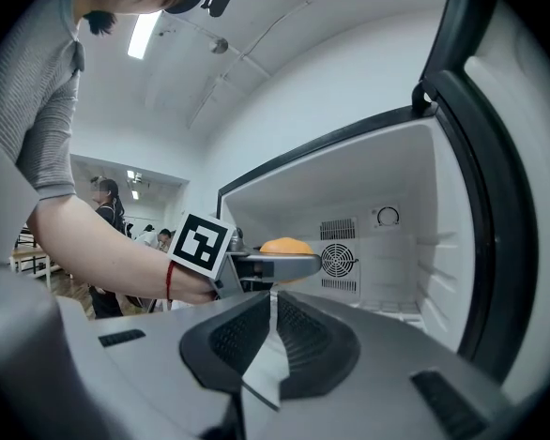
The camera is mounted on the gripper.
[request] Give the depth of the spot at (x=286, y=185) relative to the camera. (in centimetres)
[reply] around 24.5 centimetres
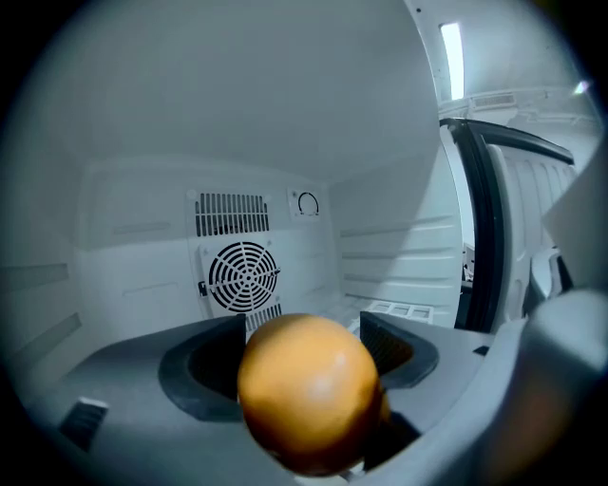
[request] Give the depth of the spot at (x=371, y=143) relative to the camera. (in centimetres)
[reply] around 13.9 centimetres
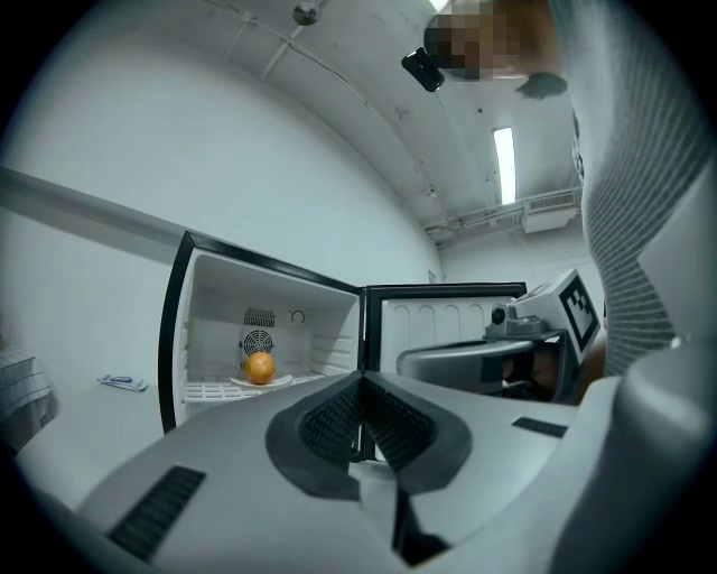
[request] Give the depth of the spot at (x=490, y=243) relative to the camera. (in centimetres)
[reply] around 283.1 centimetres
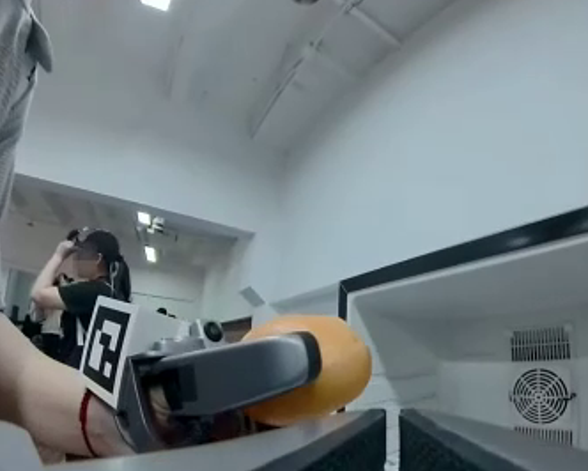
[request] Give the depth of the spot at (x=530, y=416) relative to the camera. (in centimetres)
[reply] around 21.7 centimetres
